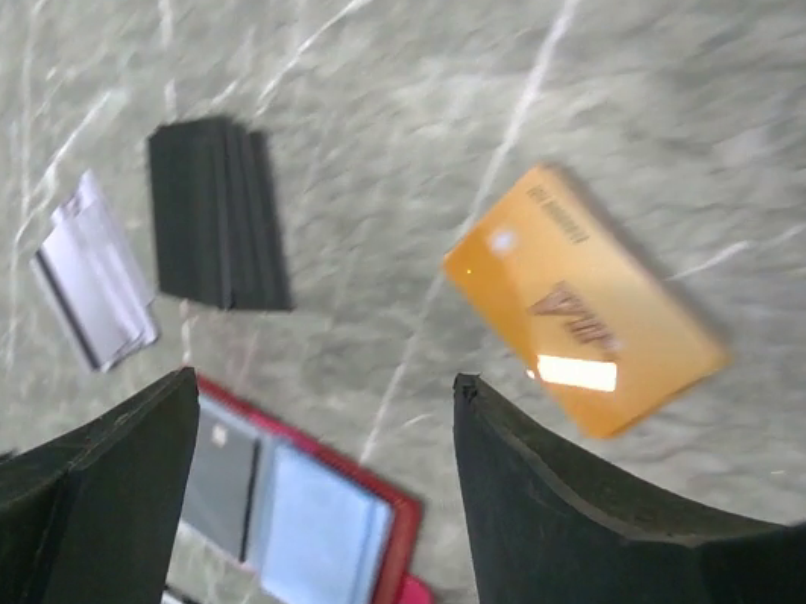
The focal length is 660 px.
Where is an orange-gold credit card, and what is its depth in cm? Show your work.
Position in the image: (613, 343)
Edges: (487, 214), (667, 400)
Apparent size = sqrt((667 - 487)^2 + (400 - 214)^2) = 259 px
True size ≈ 8.7 cm
Depth = focal length * true size / apparent size = 660 * 8.7 / 259 = 22.2 cm
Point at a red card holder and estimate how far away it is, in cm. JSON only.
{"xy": [403, 594], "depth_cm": 31.5}
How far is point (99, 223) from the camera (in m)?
0.379
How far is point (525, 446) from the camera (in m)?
0.098
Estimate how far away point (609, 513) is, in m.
0.071
